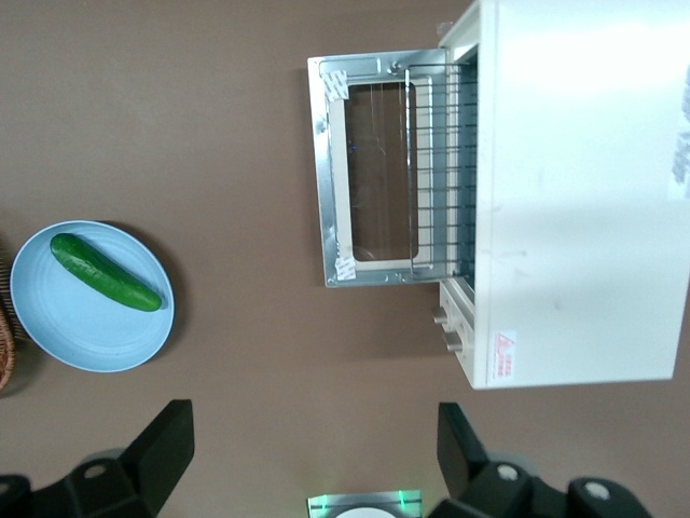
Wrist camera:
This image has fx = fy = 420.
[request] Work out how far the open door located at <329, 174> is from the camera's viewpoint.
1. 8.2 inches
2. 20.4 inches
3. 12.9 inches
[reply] 2. 20.4 inches
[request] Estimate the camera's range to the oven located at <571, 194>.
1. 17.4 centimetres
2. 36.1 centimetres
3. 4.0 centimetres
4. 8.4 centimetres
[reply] 2. 36.1 centimetres
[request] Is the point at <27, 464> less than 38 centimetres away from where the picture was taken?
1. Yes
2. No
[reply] 2. No
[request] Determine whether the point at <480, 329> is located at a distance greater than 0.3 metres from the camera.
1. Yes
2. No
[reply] 1. Yes
